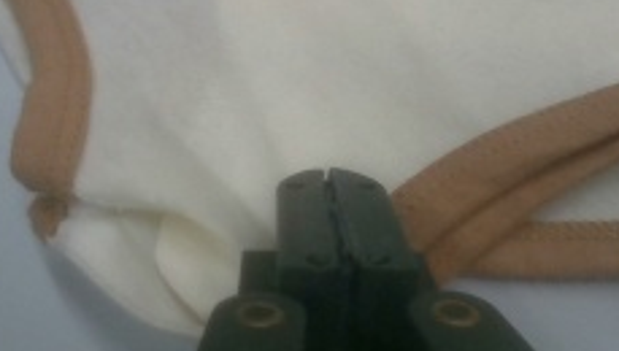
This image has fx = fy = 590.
**Which is at a greater distance from the camera, the spot at column 314, row 179 or the spot at column 574, row 122?**
spot at column 574, row 122

**From the camera, how far is the spot at column 417, row 52? I need it in cm.**
13.2

**For this image, determine the depth of the spot at column 374, row 179. I need it in cm.**
10.7

**Is the distance from the camera to the spot at column 266, row 301 greater than the distance to the spot at column 82, row 344?**
no

**For the log: distance between the spot at column 417, row 52 and the spot at column 58, row 319? I need it in cm.**
9.4

**I need to know: is the spot at column 58, row 319 over 20 centimetres from the camera?**
no

